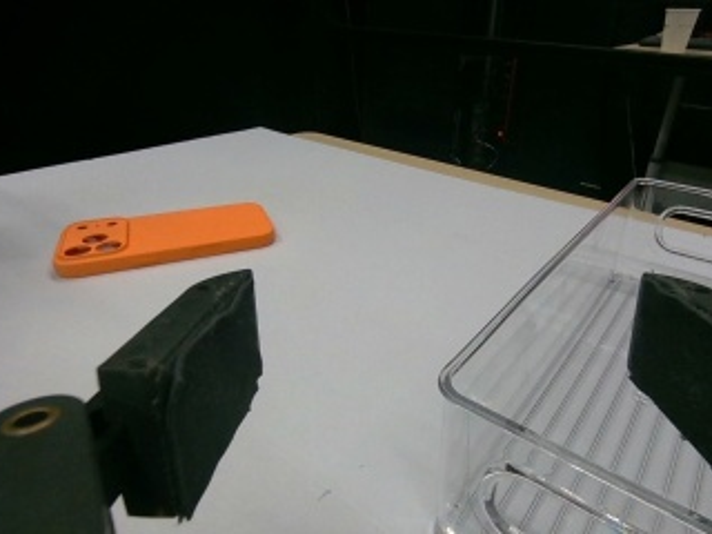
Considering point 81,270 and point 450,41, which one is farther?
point 450,41

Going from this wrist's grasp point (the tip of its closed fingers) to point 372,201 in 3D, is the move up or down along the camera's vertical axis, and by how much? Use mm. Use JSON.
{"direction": "up", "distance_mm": 70}

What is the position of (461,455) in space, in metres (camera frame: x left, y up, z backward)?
(-0.032, -0.057, -0.143)

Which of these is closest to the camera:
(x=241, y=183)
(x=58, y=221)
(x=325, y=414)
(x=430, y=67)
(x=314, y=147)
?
(x=325, y=414)

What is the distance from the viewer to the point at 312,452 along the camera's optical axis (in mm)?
210

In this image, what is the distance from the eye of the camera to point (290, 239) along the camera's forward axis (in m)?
0.40

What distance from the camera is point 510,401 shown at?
0.21 meters

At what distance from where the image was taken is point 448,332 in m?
0.28

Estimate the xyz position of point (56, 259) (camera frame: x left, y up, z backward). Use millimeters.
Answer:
(202, 5, -347)

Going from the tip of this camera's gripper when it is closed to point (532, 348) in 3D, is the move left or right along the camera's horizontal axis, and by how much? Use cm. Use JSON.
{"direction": "right", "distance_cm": 6.0}

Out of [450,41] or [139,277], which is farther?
[450,41]

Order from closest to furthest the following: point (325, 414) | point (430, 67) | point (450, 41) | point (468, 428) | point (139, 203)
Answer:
point (468, 428), point (325, 414), point (139, 203), point (450, 41), point (430, 67)

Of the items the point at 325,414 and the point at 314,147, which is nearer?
the point at 325,414

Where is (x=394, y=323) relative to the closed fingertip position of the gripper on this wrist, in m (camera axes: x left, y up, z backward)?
(-0.004, -0.028, -0.181)

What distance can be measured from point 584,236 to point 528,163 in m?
1.97

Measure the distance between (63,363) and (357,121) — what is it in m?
1.71

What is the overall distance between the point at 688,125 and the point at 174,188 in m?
1.64

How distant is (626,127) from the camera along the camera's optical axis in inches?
66.34

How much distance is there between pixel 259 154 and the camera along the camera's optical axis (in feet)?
2.02

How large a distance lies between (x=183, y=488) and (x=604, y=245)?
269 millimetres

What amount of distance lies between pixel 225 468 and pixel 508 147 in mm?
2112

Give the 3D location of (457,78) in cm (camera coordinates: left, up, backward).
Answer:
(-35.7, 66.1, -167.0)

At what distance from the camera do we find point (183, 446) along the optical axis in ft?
0.23

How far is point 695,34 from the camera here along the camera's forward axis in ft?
4.39

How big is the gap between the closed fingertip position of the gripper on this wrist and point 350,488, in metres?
0.12

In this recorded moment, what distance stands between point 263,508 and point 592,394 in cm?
16.0

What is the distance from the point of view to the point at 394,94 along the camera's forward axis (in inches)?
68.75
